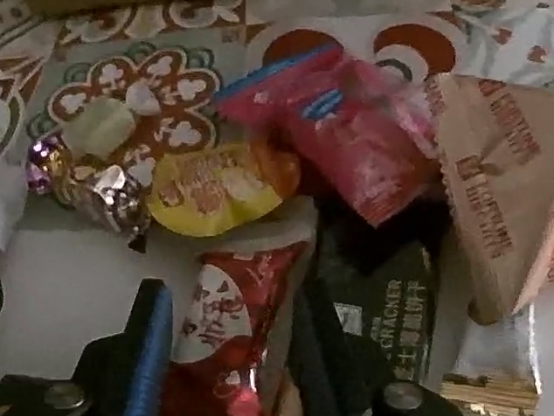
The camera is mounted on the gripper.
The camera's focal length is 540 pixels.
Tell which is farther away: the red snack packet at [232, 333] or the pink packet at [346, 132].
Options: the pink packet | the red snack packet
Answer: the pink packet
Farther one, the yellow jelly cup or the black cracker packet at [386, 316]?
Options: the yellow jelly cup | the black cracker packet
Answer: the yellow jelly cup
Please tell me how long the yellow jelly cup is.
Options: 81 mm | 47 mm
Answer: 47 mm
